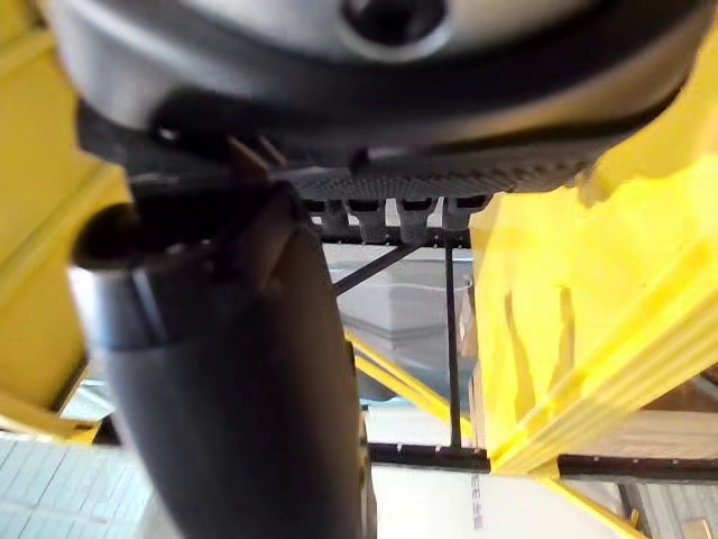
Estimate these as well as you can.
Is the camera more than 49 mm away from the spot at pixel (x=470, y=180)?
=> Yes
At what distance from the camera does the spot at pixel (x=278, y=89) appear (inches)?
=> Roughly 2.1 in
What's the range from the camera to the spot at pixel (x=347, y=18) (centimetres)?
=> Roughly 4.6 cm
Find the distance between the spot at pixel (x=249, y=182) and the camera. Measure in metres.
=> Roughly 0.060 m
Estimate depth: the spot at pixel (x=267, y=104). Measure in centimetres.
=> Roughly 5.5 cm
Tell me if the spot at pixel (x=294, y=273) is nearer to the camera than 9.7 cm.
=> Yes
